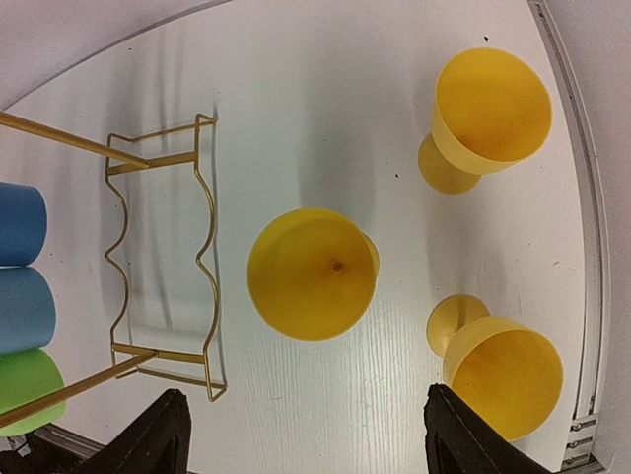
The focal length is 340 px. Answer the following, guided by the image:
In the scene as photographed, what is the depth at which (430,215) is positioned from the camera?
350mm

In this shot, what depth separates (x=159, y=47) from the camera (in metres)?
0.438

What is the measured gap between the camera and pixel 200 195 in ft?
1.346

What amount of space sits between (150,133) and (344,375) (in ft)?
1.348

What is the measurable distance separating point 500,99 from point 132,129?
0.469 meters

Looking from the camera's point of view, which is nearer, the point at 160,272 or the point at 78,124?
the point at 160,272

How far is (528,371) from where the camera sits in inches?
7.34

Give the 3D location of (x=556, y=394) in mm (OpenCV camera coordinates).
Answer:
(167, 105, 169)

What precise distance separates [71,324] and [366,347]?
1.562 feet

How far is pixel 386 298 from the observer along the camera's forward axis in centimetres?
35.8

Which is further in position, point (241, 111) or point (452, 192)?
point (241, 111)

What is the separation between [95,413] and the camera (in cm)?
45.2

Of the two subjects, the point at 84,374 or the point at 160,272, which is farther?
the point at 84,374

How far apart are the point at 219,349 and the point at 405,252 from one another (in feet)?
0.829

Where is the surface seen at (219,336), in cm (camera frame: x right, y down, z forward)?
(-11.1, 12.2, 40.0)

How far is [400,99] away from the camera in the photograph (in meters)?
0.359

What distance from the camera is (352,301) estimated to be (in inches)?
8.45

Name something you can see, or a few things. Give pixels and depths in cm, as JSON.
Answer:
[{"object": "rack", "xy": [179, 159], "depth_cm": 36.7}]
